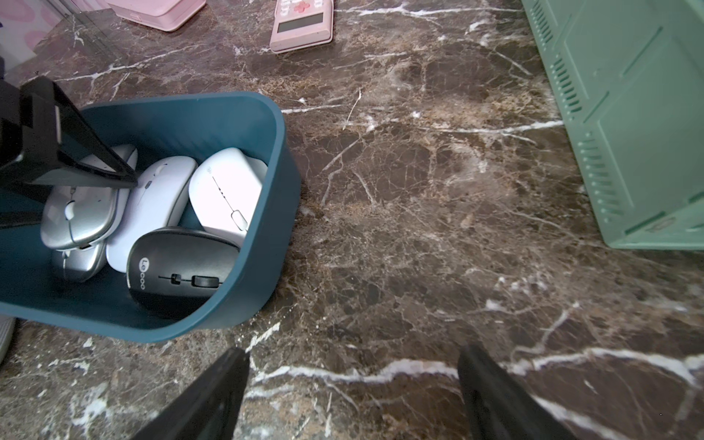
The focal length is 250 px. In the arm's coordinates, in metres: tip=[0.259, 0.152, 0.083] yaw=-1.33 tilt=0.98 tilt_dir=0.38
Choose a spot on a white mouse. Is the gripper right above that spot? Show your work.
White mouse: at (157, 200)
Spot straight below the gripper: (373, 363)
Gap right in the image ≈ -0.180 m
Gap up in the image ≈ 0.115 m
Image right, in the arm's axes = (cos(yaw), sin(yaw)) = (cos(-1.33), sin(-1.33)) = (0.238, -0.971)
Image up, in the arm's axes = (-sin(yaw), cos(yaw)) = (0.971, 0.238)
Move = gap right · image right + gap up · image up = -0.180 · (0.238, -0.971) + 0.115 · (0.971, 0.238) = (0.069, 0.202) m
New position = tip + move = (0.259, 0.152) + (0.069, 0.202) = (0.328, 0.354) m
Distance to move = √(0.069² + 0.202²) = 0.213 m
Lined up (within 0.02 m)? 0.213 ≥ 0.02, so no
